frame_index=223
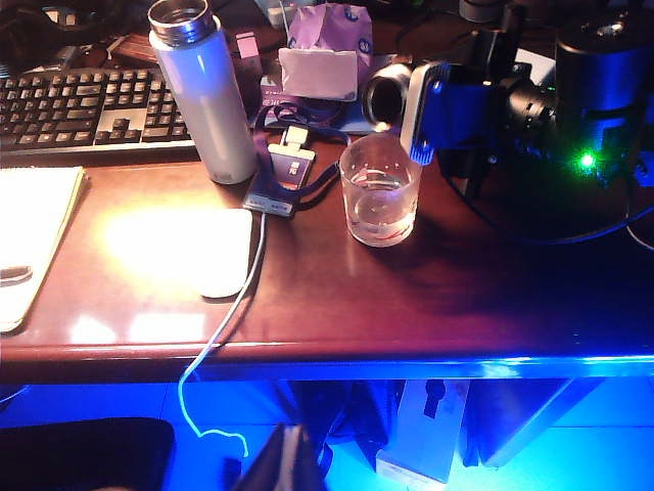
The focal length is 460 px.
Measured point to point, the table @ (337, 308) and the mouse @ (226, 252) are 13.5 cm apart.
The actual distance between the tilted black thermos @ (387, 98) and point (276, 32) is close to 44.0 cm.
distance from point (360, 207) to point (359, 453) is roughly 92.0 cm
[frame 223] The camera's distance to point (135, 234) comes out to 52.9 cm.
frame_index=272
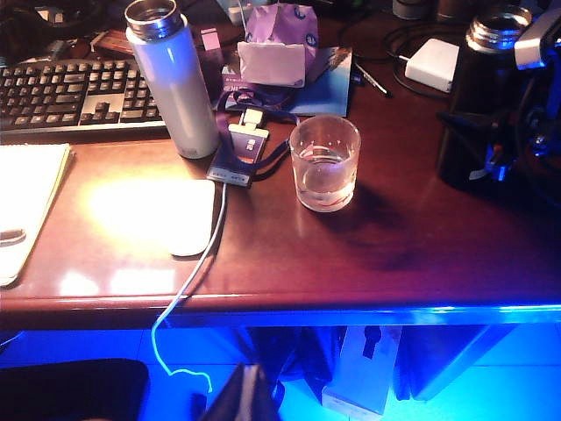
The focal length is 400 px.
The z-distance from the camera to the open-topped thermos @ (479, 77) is 37.7 cm.
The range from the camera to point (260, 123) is 59.0 cm.
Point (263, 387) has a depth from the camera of 8.6 cm.
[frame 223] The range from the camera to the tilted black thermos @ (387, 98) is 39.5 cm.
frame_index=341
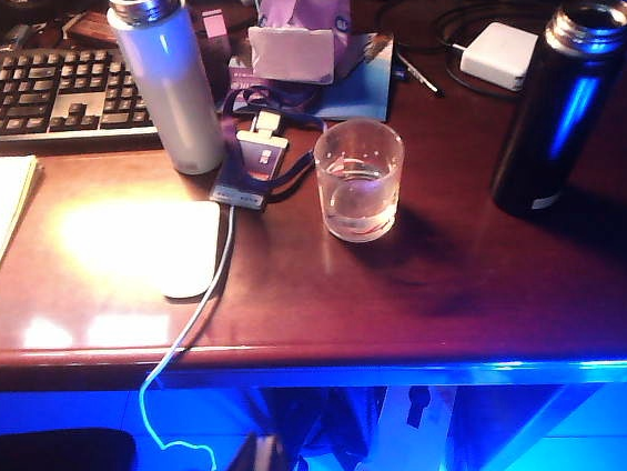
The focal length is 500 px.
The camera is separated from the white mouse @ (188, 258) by 48.8 cm.
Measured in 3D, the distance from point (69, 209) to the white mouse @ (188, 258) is 16.2 cm.
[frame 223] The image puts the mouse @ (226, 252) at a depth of 49.3 cm.
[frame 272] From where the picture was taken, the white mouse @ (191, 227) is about 48.6 cm away.
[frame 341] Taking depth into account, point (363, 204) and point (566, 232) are 20.3 cm apart.
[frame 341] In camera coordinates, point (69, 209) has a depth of 54.7 cm.
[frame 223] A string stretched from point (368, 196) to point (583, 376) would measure 26.5 cm.
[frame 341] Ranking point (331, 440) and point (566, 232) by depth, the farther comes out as point (331, 440).
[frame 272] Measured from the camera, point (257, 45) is 55.9 cm away.
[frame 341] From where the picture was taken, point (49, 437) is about 68.7 cm away.
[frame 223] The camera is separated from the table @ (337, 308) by 45.8 cm.
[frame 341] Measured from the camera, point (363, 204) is 45.1 cm away.
